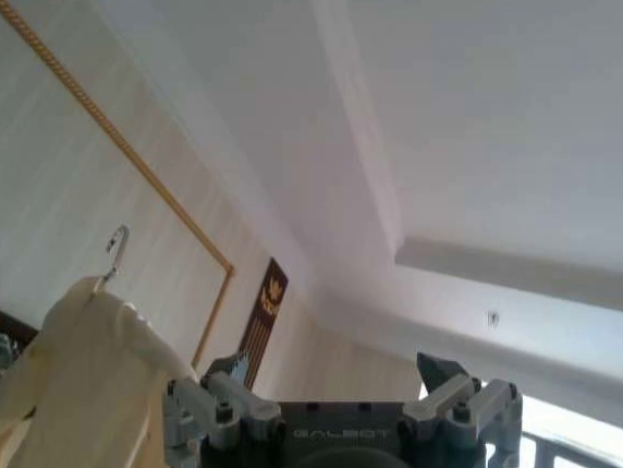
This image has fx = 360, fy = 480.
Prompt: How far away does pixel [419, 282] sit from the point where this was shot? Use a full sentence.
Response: The distance from the camera to pixel [419, 282] is 284.7 cm.

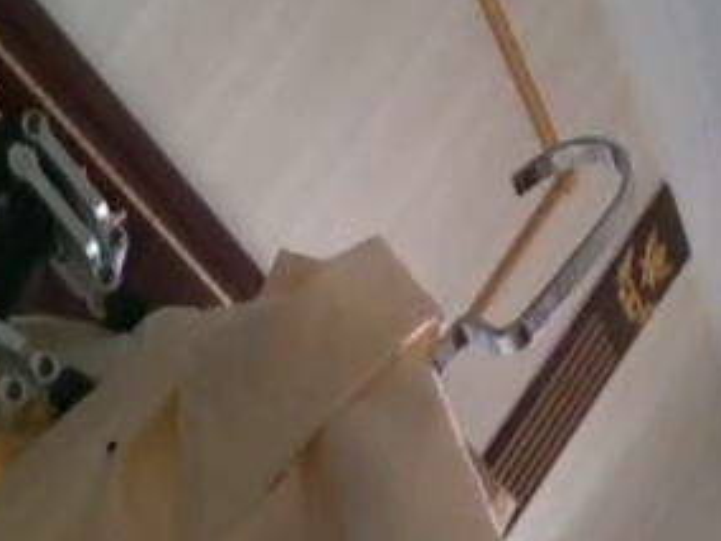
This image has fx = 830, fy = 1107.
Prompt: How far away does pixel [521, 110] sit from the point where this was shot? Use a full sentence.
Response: The distance from the camera to pixel [521, 110] is 233.9 cm.

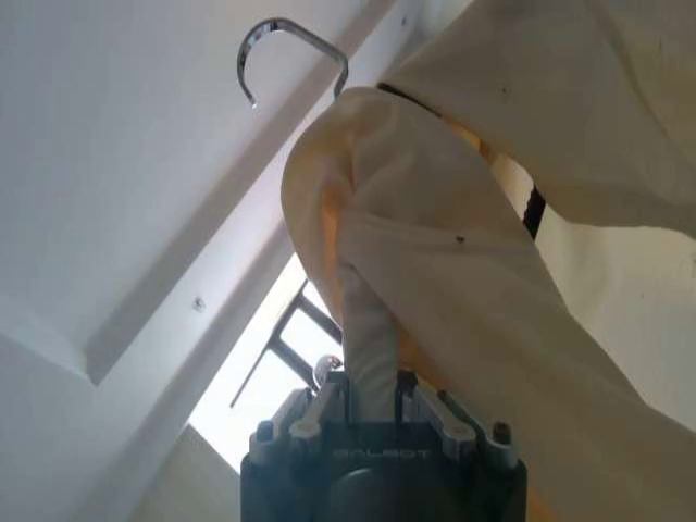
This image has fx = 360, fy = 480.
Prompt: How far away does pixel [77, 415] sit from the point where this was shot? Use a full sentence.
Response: The distance from the camera to pixel [77, 415] is 212.7 cm.

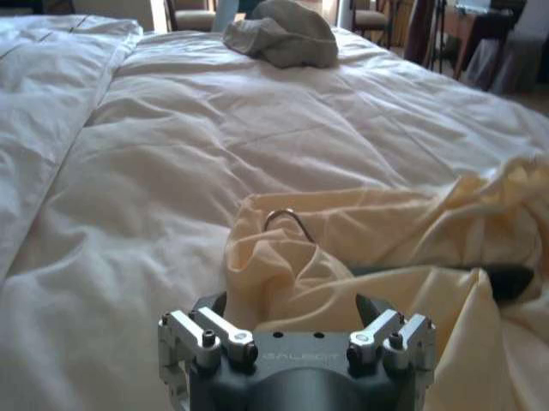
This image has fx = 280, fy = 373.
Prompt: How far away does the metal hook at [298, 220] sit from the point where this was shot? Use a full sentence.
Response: The distance from the camera to the metal hook at [298, 220] is 35.6 cm.

